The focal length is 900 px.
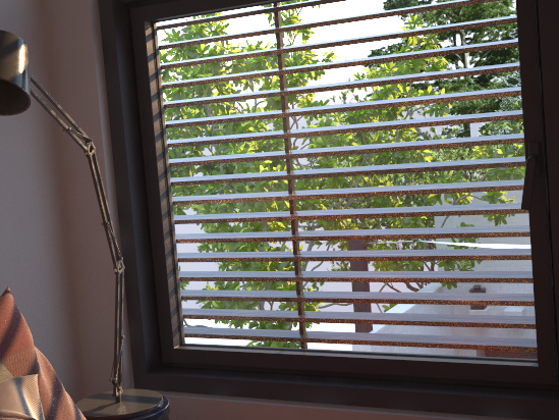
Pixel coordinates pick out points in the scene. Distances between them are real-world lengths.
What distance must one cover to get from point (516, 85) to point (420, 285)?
68cm

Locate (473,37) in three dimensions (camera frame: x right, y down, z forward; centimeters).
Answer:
(58, -51, 272)

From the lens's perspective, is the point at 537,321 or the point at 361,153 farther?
the point at 361,153

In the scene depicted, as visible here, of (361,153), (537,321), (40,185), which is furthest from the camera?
(40,185)

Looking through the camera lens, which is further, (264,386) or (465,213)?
(264,386)

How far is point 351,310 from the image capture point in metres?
2.99

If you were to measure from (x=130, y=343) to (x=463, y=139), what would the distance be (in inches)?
54.4

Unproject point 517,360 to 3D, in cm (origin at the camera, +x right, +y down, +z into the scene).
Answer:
(72, 45, 278)

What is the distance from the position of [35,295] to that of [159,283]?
447 mm

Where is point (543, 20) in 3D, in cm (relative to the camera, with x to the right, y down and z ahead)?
(72, -52, 251)

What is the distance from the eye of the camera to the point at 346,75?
9.53ft

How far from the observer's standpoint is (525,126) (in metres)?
2.64

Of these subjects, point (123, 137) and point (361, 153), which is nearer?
point (361, 153)

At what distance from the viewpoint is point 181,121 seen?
3191 millimetres

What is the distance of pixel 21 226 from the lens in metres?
3.02

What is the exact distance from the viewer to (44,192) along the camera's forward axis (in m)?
3.13

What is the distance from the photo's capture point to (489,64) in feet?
8.90

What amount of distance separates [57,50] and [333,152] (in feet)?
3.49

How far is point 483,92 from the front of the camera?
8.95ft

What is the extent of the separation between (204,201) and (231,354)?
545 millimetres

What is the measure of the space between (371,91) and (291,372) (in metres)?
0.99

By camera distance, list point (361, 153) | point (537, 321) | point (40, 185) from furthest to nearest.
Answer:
point (40, 185) → point (361, 153) → point (537, 321)

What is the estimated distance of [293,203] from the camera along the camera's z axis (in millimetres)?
3037
